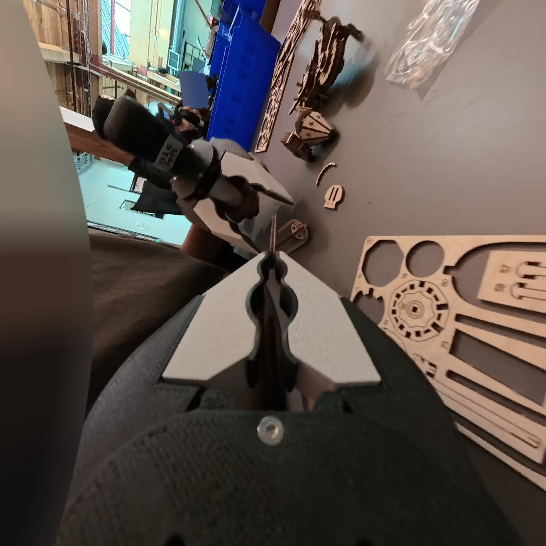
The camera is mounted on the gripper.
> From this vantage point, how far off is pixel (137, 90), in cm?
475.4 centimeters
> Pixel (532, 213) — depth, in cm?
9.7 centimeters
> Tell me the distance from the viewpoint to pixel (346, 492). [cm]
4.2 centimeters
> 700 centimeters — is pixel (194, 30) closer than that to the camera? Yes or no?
yes
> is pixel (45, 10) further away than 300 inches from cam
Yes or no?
no
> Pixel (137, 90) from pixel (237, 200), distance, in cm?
641.1 centimeters
